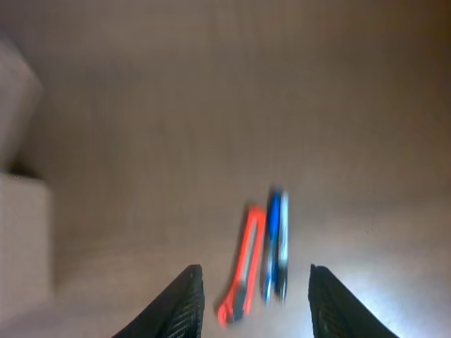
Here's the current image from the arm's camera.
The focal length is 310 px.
Q1. depth of the blue pen at (275, 198)
In millimetres, please. Return JSON.
A1. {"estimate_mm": 393}

Q2. My fingers vs the blue pen at (275, 198): how far apart, left to right (millimetres)? Return JSON. Count right as positive.
A2. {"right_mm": 22}

